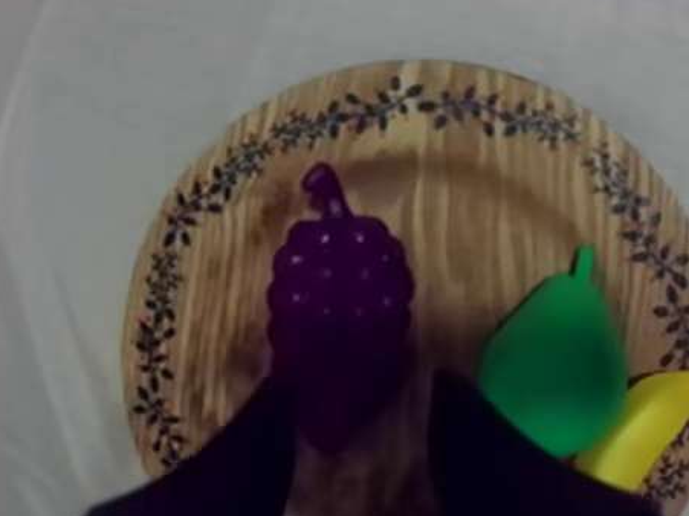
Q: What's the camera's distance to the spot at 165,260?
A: 330 millimeters
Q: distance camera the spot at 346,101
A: 305 millimeters
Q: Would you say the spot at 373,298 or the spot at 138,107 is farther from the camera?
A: The spot at 138,107
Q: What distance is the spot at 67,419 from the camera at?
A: 369 millimeters
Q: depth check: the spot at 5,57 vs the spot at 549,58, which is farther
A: The spot at 5,57
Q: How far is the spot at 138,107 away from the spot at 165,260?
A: 108 millimeters
